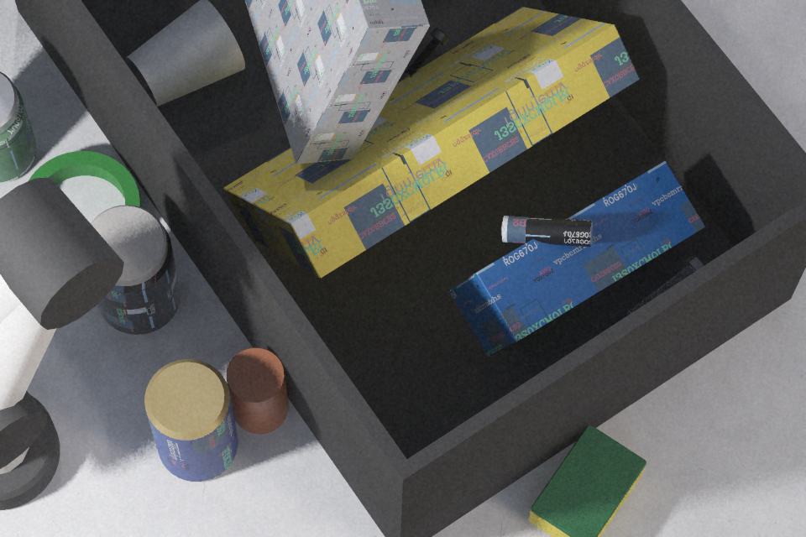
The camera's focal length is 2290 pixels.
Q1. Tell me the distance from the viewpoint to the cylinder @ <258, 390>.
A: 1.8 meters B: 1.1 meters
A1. A

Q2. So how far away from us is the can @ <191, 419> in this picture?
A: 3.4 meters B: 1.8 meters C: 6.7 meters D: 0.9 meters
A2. B

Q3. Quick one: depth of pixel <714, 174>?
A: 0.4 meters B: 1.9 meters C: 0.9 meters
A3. B

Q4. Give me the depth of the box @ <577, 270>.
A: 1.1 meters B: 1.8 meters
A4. B

